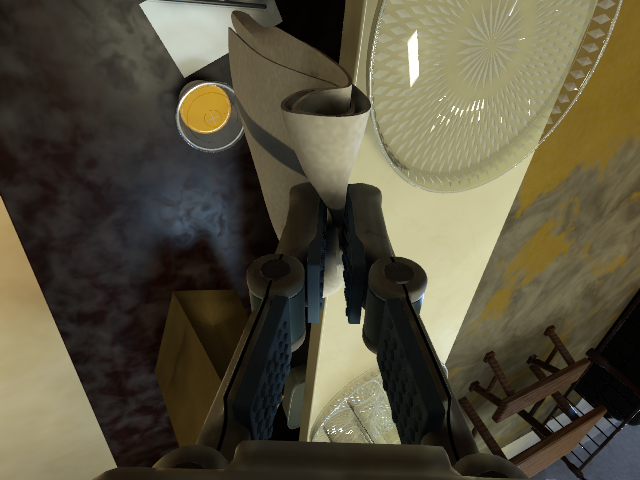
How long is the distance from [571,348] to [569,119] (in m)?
3.779

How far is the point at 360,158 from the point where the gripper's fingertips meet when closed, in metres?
0.279

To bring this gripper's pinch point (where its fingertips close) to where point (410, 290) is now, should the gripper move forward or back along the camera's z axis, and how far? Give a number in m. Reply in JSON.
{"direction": "back", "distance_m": 0.039}

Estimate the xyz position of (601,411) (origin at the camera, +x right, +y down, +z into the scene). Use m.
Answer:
(2.948, 1.796, 4.174)

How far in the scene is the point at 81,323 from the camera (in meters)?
0.701

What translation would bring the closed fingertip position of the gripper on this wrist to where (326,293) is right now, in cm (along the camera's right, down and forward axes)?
(-0.3, 2.2, 1.4)

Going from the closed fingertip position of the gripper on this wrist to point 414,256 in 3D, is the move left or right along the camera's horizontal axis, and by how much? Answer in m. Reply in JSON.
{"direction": "right", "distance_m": 0.122}

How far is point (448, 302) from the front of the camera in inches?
25.56

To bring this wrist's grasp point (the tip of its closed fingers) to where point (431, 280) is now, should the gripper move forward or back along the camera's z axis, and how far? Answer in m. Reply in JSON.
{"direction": "forward", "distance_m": 0.452}

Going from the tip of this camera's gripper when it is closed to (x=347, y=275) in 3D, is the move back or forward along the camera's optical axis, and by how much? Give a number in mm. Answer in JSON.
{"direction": "back", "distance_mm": 20}

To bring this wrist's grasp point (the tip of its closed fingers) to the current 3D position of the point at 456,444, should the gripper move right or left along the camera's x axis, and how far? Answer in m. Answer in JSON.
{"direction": "right", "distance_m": 0.021}

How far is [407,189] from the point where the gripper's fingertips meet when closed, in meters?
0.339

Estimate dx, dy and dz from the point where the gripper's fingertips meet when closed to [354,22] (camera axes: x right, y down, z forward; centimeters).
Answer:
(2.4, -17.9, 19.6)

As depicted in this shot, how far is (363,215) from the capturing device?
0.123 meters

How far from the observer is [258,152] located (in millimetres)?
189

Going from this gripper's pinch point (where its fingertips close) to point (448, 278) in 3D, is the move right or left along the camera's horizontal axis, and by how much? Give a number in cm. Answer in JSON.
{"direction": "right", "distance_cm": 19.1}

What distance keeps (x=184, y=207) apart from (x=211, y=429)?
0.630 m

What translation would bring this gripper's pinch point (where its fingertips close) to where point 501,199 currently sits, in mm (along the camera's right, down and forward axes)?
(247, -54, 417)

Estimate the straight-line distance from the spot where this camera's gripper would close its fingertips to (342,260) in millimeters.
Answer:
10

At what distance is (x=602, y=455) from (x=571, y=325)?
8546 mm
